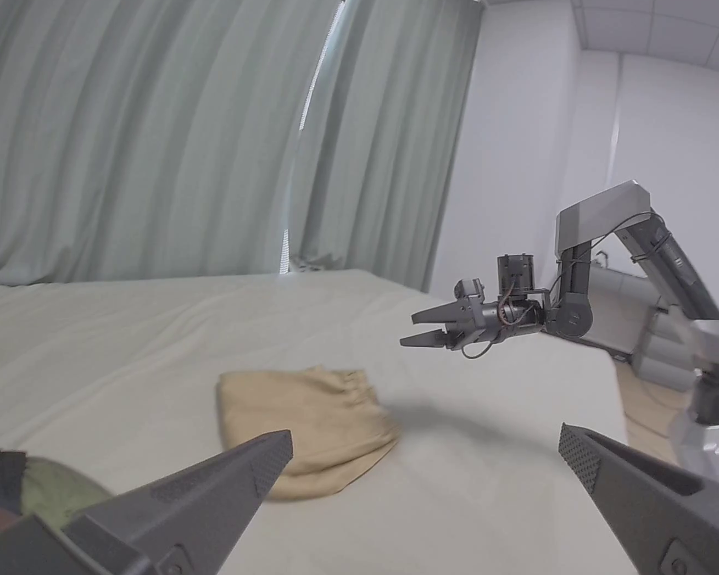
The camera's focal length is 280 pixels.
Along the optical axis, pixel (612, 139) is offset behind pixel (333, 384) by 126.4 centimetres.
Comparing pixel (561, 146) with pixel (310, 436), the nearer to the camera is pixel (310, 436).
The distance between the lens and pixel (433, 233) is 221.2 centimetres.
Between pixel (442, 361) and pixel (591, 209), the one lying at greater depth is pixel (442, 361).
